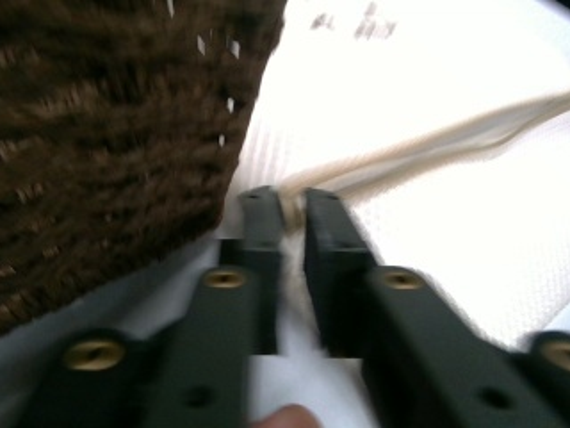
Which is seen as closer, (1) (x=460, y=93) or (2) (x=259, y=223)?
(2) (x=259, y=223)

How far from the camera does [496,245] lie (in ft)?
0.56

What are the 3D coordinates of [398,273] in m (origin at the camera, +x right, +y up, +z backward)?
(0.021, -0.011, -0.076)

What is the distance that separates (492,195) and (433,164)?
0.105 feet

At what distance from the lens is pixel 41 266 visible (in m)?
0.09

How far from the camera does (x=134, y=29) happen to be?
5.6cm

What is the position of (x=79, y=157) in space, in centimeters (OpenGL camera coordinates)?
(-3.9, 1.1, -6.9)

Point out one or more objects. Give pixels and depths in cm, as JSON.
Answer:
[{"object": "basket wall", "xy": [50, 134], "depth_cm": 6.1}]

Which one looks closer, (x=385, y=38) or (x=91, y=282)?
(x=91, y=282)

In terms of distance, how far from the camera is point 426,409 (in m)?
0.05

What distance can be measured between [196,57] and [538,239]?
0.18 meters

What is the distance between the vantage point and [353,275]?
0.261ft

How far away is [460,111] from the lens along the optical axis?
0.21 m

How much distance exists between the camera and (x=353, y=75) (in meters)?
0.21

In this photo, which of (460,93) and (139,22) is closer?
(139,22)

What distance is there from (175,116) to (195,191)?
3.0cm

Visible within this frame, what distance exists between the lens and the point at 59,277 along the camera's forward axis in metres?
0.09

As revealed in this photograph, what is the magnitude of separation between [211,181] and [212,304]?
0.05m
